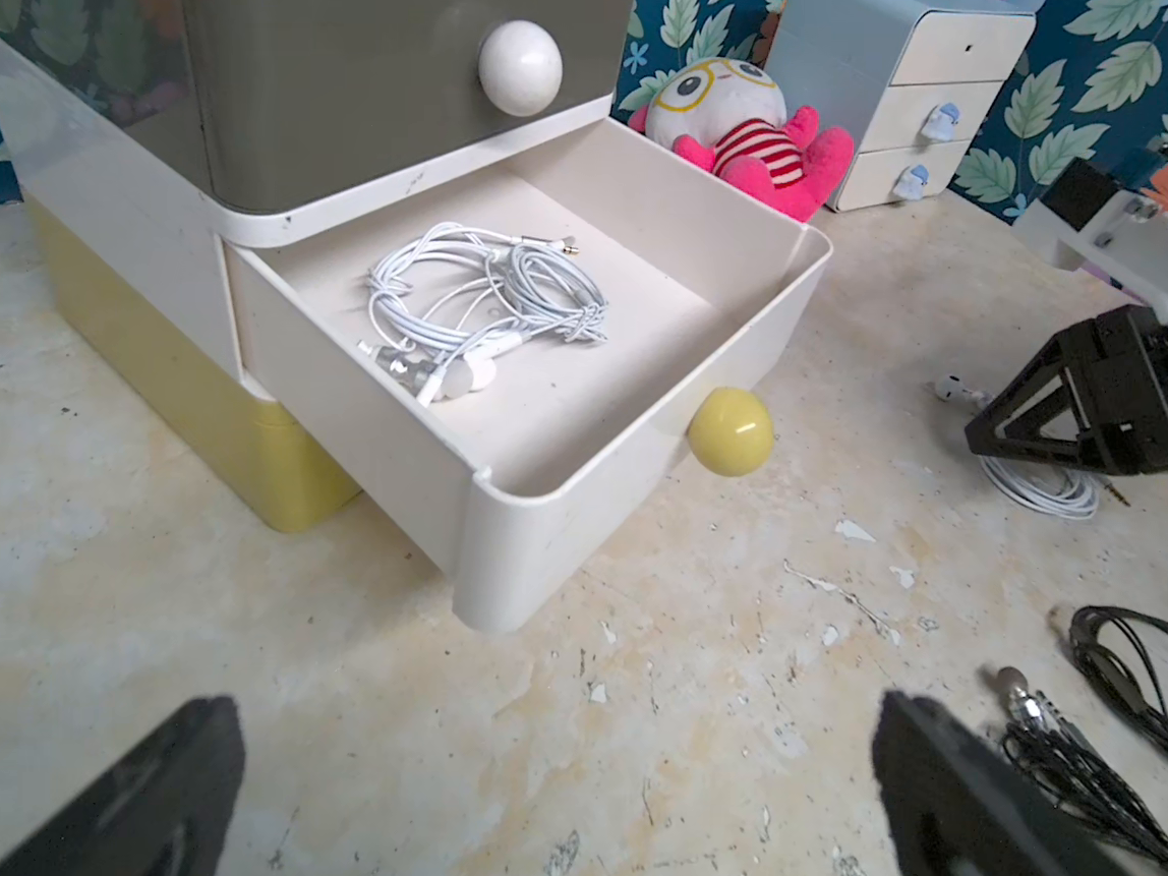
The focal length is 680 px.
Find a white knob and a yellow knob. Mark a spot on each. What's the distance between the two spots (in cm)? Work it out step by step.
White knob: pixel (518, 50), depth ≈ 22.3 cm
Yellow knob: pixel (728, 435), depth ≈ 22.1 cm
Difference in the image plane ≈ 13.6 cm
Depth difference = 22.3 − 22.1 = 0.2 cm
Straight-line distance = √(difference in the image plane² + depth difference²) = √(13.6² + 0.2²) = 13.6 cm
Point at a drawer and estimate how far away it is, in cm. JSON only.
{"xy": [959, 46], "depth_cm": 56.2}
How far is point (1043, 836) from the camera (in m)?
0.06
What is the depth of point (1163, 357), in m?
0.29
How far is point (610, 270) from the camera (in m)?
0.31
